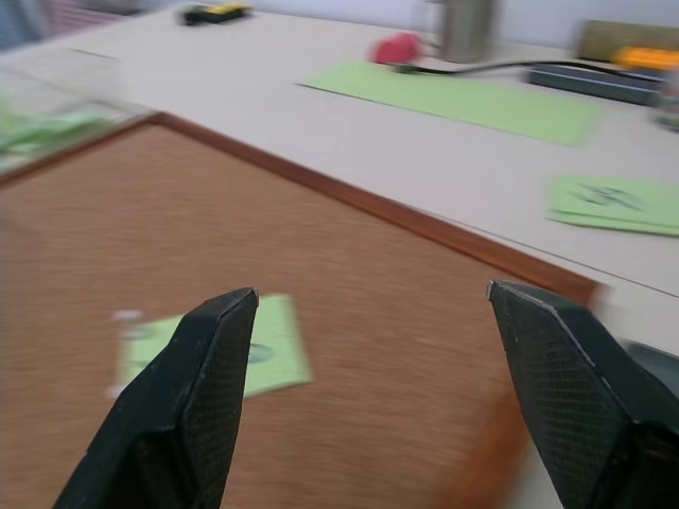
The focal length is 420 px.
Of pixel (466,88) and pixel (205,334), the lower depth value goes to pixel (205,334).
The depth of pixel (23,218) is 27cm.
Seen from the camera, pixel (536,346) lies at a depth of 8cm.
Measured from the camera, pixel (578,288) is 20cm away.
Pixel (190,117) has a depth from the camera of 40cm.
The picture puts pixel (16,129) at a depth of 38cm.
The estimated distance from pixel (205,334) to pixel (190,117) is 38cm.
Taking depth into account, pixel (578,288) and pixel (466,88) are 30cm apart.
